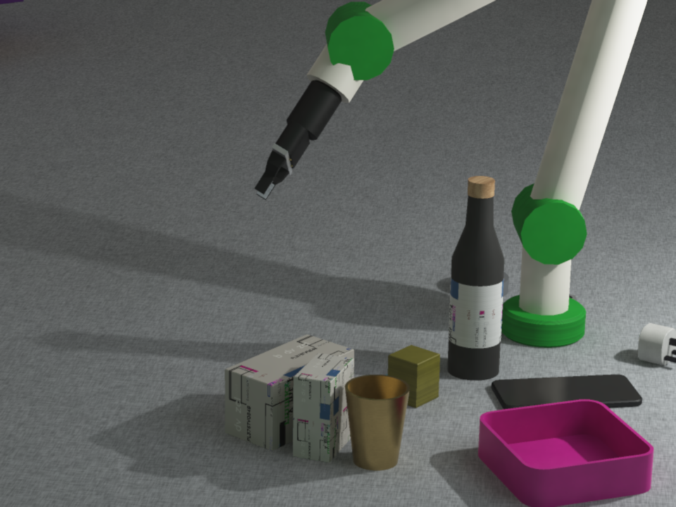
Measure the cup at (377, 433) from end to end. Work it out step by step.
Physical span ≈ 9.9 cm
Endpoints: (377, 374), (377, 470)
Span in the image = 470 − 374 = 96 px
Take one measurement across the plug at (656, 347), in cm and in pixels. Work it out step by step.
Physical span ≈ 4.5 cm
Endpoints: (656, 324), (656, 363)
Span in the image = 363 − 324 = 39 px
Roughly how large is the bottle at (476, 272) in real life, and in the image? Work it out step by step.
Physical span ≈ 23.6 cm
Endpoints: (472, 380), (481, 176)
Span in the image = √((481 − 472)² + (380 − 176)²) = 204 px
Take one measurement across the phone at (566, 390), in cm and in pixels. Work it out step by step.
Physical span ≈ 16.1 cm
Endpoints: (494, 392), (636, 390)
Span in the image = √((636 − 494)² + (392 − 390)²) = 142 px
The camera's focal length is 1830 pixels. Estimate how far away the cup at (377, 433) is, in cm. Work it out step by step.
Distance = focal length × physical span ÷ span in the image = 1830 × 9.9 ÷ 96 = 188.7 cm
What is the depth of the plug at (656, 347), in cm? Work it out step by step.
Distance = focal length × physical span ÷ span in the image = 1830 × 4.5 ÷ 39 = 211.2 cm
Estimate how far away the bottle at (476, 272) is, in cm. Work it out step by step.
Distance = focal length × physical span ÷ span in the image = 1830 × 23.6 ÷ 204 = 211.7 cm
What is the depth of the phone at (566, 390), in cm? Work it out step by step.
Distance = focal length × physical span ÷ span in the image = 1830 × 16.1 ÷ 142 = 207.5 cm
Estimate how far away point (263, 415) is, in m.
1.903
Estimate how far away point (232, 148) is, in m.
2.983
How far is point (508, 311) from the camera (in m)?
2.209
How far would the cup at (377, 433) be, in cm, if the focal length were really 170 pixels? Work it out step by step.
Distance = focal length × physical span ÷ span in the image = 170 × 9.9 ÷ 96 = 17.5 cm
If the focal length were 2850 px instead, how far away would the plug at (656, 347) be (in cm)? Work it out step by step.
Distance = focal length × physical span ÷ span in the image = 2850 × 4.5 ÷ 39 = 328.8 cm
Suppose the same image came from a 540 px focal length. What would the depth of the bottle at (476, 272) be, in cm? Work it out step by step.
Distance = focal length × physical span ÷ span in the image = 540 × 23.6 ÷ 204 = 62.5 cm
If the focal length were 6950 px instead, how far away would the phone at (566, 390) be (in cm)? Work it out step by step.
Distance = focal length × physical span ÷ span in the image = 6950 × 16.1 ÷ 142 = 788.0 cm
